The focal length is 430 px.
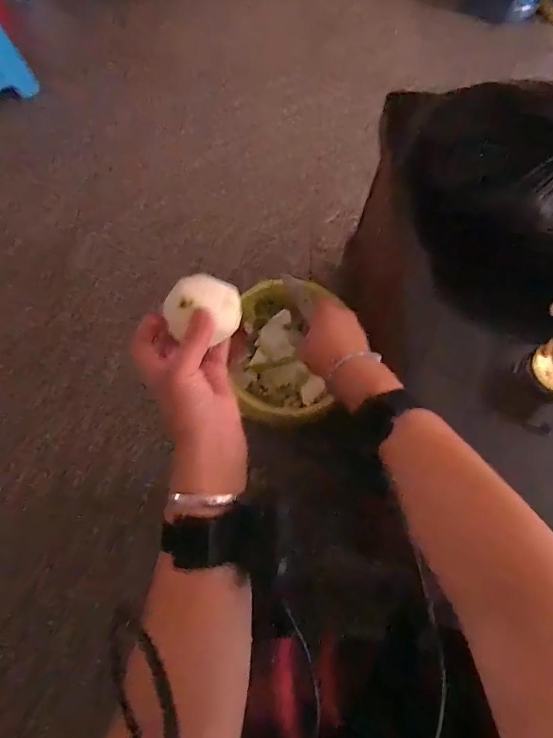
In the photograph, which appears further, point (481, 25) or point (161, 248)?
point (481, 25)

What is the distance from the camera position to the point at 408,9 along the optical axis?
4.940 ft

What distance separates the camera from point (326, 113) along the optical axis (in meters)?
1.24

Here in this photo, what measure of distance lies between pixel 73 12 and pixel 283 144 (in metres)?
0.90

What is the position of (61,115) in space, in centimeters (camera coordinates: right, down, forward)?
(-62.2, -74.4, 120.5)

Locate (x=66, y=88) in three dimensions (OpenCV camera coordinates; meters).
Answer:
(-0.623, -0.842, 1.227)

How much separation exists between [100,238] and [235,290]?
0.84 metres

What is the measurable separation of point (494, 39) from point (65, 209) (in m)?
1.62

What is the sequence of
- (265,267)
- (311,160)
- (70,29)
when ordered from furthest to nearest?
(70,29) > (311,160) > (265,267)

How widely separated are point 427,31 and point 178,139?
110.6cm

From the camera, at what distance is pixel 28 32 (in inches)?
51.77

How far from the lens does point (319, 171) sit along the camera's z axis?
3.774 ft

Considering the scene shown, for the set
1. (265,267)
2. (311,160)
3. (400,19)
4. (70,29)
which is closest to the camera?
(265,267)

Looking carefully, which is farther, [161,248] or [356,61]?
[356,61]

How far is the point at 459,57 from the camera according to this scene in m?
1.53

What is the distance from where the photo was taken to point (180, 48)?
1.47 meters

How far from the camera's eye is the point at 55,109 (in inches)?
47.50

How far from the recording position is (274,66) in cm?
154.4

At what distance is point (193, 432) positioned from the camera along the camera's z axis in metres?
0.35

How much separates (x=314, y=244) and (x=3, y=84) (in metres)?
0.96

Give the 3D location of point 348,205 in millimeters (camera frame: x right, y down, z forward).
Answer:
(196, -452, 1126)

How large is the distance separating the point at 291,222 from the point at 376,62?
3.529 feet

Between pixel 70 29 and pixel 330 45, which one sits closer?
pixel 70 29
